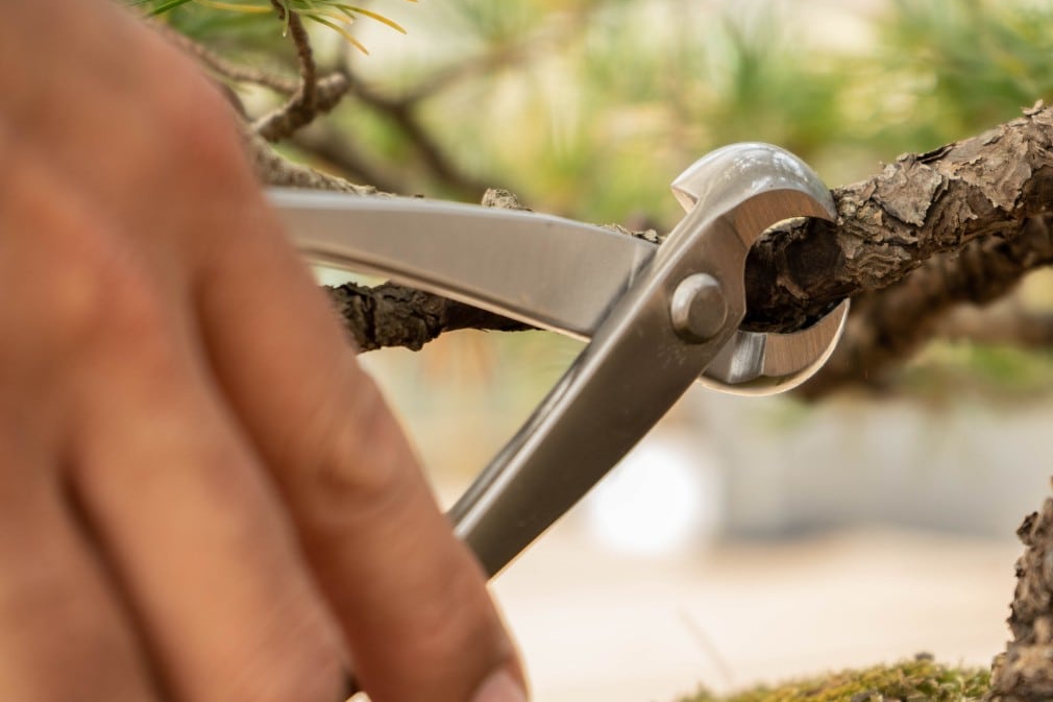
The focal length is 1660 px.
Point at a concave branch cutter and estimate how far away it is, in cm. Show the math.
Pixel: (590, 303)
Edge pixels: (305, 253), (846, 303)
Apparent size = √((846 - 305)² + (303 - 253)²) = 543 px
Real size ≈ 9.0 cm
Depth = focal length × real size / apparent size = 1660 × 9.0 / 543 = 27.5 cm
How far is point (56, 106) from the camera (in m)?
0.236
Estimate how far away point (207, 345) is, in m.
0.243
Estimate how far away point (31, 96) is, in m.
0.235
